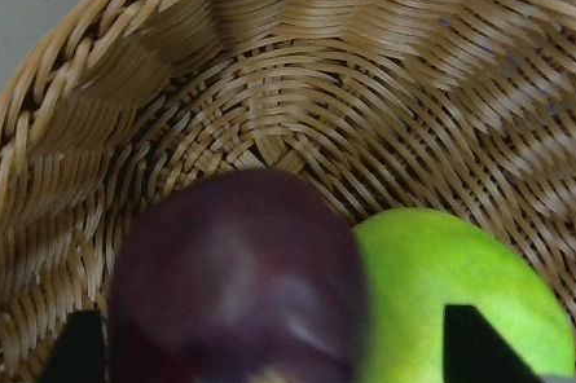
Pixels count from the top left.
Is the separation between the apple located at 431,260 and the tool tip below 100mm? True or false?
true
